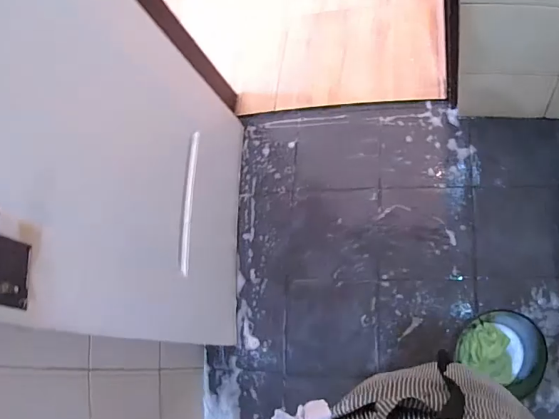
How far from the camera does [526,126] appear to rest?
1313mm

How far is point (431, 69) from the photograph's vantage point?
1507mm

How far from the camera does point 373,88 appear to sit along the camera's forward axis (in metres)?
1.536

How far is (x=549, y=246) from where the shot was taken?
1.169 m

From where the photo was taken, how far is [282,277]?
1.442 m

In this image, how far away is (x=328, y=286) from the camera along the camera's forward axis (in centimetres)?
135.1

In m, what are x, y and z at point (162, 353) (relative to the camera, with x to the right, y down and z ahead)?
(-0.371, 0.414, 1.252)

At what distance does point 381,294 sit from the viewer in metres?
1.291

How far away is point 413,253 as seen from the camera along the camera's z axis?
51.70 inches

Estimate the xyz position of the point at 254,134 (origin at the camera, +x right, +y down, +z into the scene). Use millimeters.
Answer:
(-103, -292, 1708)

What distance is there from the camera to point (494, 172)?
1295mm
